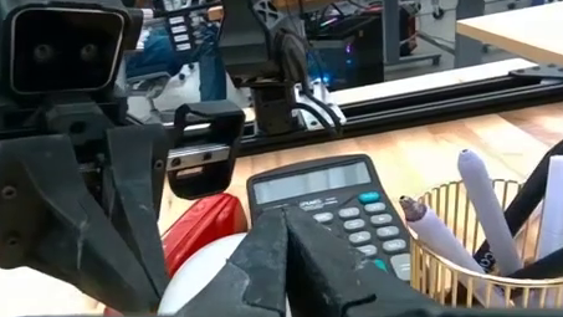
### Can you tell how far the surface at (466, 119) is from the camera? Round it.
roughly 52 centimetres

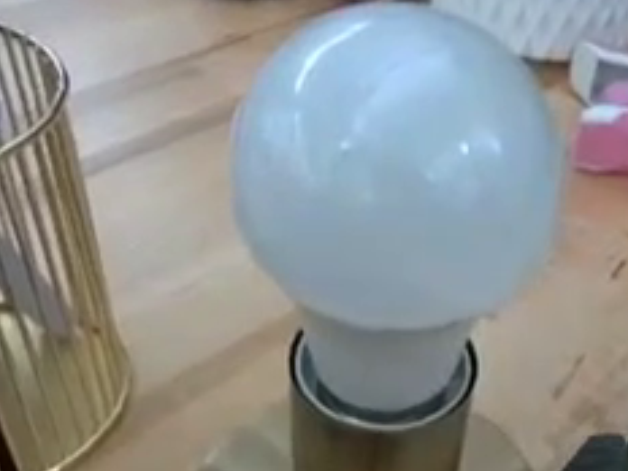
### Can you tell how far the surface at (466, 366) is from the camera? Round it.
roughly 19 centimetres

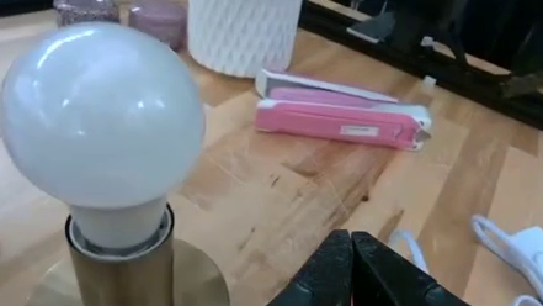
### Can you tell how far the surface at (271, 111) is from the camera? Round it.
roughly 36 centimetres

